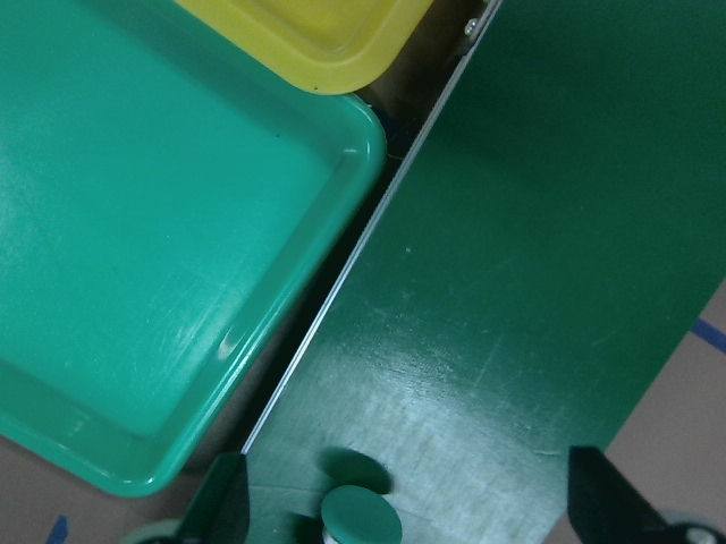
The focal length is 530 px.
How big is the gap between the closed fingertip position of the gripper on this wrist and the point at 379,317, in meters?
0.082

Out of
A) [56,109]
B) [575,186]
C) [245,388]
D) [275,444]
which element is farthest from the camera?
[245,388]

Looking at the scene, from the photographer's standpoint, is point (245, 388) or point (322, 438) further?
point (245, 388)

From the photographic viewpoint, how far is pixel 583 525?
134mm

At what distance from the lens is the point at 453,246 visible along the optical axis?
227 mm

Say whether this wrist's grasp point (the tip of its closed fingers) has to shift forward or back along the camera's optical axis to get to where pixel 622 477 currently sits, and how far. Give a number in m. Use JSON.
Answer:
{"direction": "back", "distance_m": 0.034}

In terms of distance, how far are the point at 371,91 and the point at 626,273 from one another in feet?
0.506

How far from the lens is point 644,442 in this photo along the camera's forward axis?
33.0cm

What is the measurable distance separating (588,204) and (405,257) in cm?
8.1

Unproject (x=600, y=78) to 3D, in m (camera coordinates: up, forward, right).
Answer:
(0.079, 0.215, 0.096)

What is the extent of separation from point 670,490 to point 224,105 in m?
0.359

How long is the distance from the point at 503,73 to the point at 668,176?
0.275 ft

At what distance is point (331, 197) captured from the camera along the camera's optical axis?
0.894 ft

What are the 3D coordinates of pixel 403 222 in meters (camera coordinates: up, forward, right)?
(0.021, 0.225, 0.016)

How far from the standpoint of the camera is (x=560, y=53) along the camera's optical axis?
212mm

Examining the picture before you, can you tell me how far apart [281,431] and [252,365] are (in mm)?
72

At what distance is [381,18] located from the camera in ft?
0.814

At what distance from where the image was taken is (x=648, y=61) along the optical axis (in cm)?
21.4

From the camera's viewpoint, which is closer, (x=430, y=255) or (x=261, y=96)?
(x=430, y=255)

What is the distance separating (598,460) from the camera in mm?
133

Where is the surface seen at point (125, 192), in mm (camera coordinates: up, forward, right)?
(43, 280, -127)

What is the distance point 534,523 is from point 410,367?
0.332 ft

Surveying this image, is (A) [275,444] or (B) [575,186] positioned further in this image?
(A) [275,444]

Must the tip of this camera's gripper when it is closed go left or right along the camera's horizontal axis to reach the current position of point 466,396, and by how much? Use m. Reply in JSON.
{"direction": "right", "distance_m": 0.035}

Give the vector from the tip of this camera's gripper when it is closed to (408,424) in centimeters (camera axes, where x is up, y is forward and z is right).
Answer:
(-1.3, 8.4, 0.8)

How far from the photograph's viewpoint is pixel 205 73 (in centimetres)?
27.0

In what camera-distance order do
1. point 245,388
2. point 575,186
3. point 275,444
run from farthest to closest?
1. point 245,388
2. point 275,444
3. point 575,186
